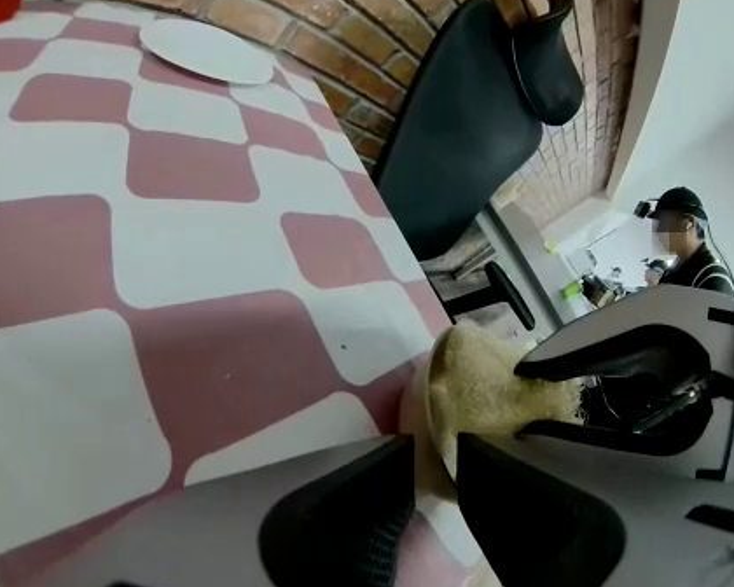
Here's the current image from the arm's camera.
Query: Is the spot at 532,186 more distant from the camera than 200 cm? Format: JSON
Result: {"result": false}
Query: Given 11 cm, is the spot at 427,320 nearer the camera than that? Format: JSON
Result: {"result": false}
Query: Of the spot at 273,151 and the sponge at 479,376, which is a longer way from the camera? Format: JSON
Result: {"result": "spot at 273,151"}
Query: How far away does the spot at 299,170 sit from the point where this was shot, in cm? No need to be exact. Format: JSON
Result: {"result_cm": 22}
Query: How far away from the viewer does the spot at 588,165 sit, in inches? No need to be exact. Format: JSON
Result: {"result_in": 44}
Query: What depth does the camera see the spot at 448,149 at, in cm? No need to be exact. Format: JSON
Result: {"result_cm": 44}
